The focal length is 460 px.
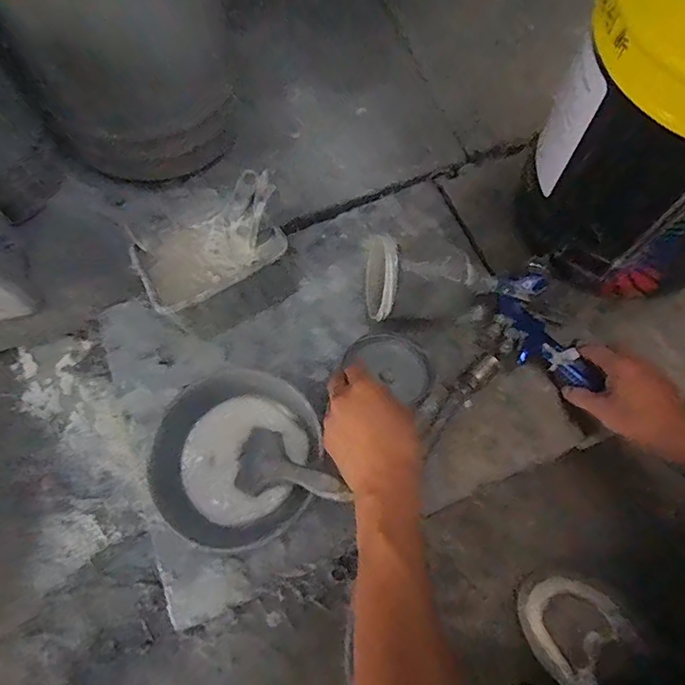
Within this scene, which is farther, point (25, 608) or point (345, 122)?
point (345, 122)

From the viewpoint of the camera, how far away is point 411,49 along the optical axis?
2.339 feet

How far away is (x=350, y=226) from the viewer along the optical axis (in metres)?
0.623

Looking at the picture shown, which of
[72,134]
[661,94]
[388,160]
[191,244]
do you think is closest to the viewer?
[661,94]

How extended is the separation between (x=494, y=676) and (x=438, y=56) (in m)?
0.820

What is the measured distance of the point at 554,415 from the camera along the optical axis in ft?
1.750

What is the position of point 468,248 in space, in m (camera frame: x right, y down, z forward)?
(0.167, -0.125, 0.612)

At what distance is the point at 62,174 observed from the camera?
23.68 inches

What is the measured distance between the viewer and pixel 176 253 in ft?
1.654

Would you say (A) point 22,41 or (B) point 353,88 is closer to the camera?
(A) point 22,41

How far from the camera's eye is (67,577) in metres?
0.545

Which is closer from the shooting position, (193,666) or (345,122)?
(193,666)

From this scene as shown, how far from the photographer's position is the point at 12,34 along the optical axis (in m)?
0.503

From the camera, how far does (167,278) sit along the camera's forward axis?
493 mm

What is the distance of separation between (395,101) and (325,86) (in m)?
0.112

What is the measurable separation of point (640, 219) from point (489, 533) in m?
0.398

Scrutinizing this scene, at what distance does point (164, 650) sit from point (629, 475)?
573 mm

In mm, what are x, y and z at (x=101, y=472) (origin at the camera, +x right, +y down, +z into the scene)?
(-311, 167, 596)

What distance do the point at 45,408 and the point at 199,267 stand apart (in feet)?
1.049

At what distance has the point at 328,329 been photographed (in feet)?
1.877

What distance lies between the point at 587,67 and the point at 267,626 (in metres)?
0.659

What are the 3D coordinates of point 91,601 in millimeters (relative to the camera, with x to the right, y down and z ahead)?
(-293, 303, 540)

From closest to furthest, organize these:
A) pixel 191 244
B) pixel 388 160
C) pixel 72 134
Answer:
1. pixel 191 244
2. pixel 72 134
3. pixel 388 160
